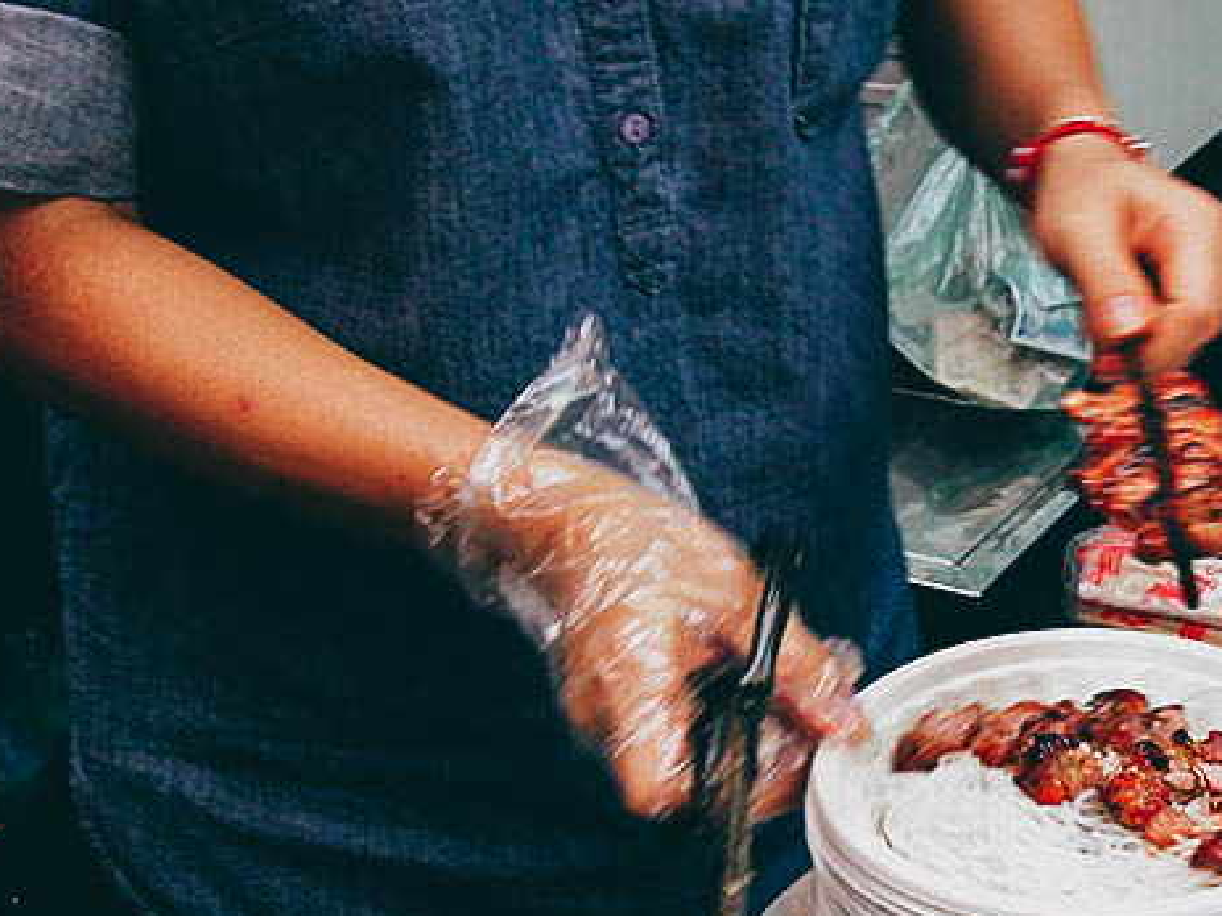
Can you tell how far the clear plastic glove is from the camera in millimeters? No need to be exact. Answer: 846
